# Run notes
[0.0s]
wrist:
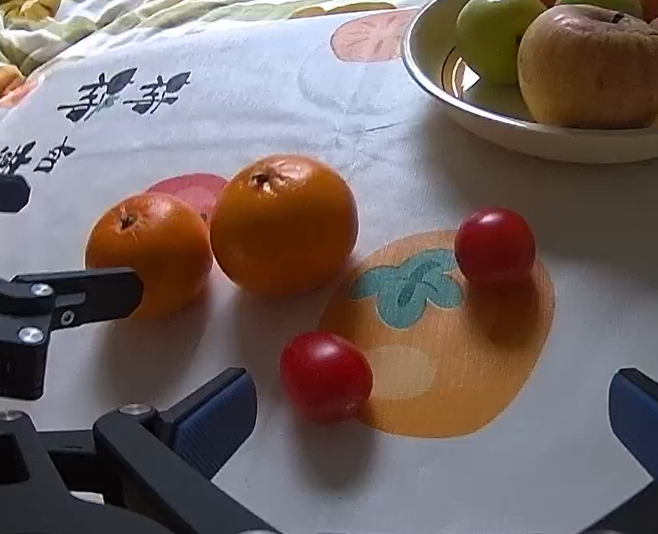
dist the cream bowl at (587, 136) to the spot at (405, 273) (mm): 96
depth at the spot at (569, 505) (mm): 166
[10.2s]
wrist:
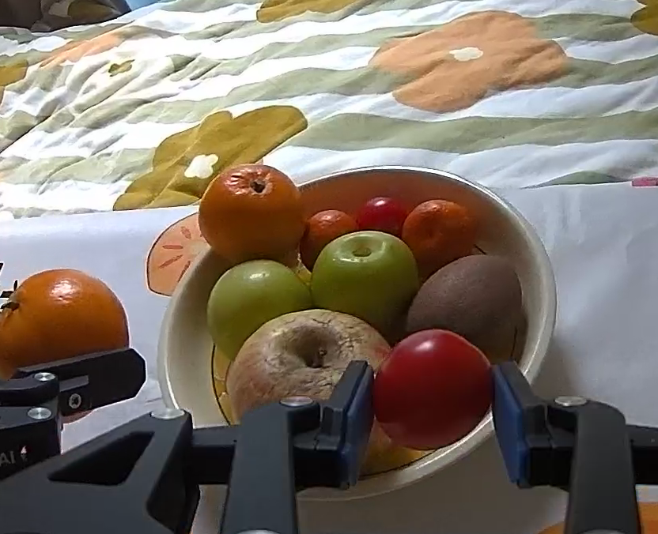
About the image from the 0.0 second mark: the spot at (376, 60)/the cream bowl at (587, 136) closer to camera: cream bowl at (587, 136)
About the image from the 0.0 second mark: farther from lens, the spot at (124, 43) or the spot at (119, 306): spot at (124, 43)
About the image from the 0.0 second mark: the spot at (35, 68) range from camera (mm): 1074
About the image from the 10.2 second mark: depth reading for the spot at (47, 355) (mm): 194
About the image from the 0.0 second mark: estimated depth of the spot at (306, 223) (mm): 225
